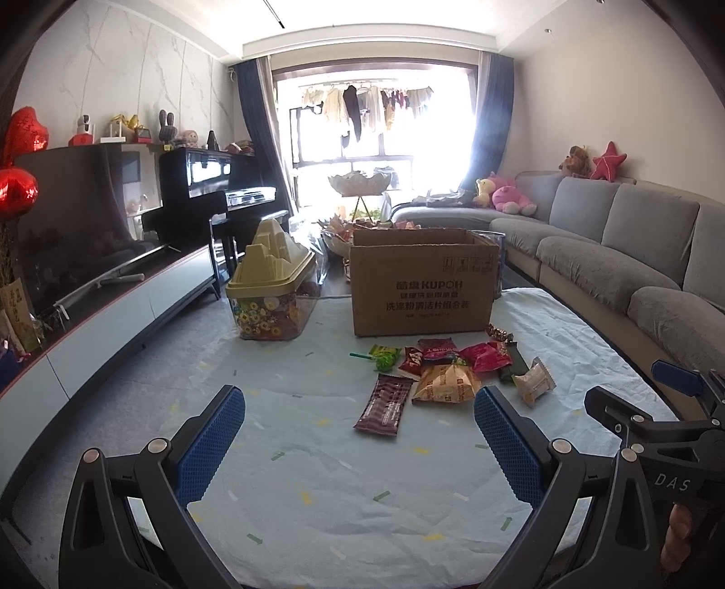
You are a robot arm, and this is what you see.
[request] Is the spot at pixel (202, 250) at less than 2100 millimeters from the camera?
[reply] Yep.
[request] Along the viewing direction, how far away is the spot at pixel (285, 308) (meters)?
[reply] Approximately 0.445 meters.
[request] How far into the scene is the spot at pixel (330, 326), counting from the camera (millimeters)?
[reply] Around 492 millimeters.
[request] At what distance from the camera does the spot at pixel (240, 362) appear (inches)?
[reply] Roughly 15.6 inches.
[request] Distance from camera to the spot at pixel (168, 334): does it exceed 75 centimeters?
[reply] Yep.
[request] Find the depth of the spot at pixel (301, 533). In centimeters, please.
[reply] Close to 16.9 centimeters.
